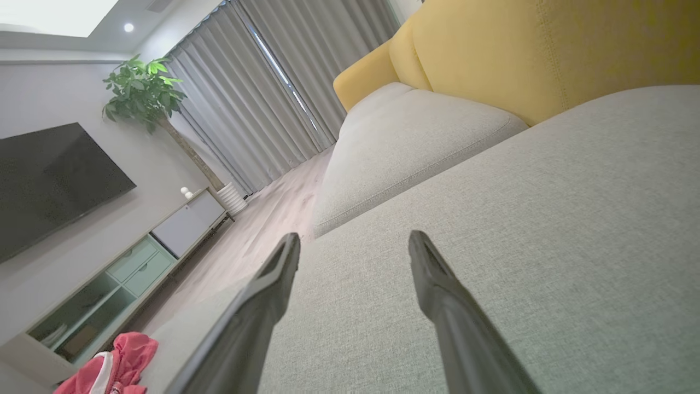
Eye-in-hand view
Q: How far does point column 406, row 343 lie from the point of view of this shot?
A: 0.21 m
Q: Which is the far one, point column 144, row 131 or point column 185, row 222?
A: point column 144, row 131
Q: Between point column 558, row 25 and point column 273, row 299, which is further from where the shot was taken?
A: point column 558, row 25
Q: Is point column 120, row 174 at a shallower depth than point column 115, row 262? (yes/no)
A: no
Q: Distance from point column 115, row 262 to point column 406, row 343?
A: 2.39 m
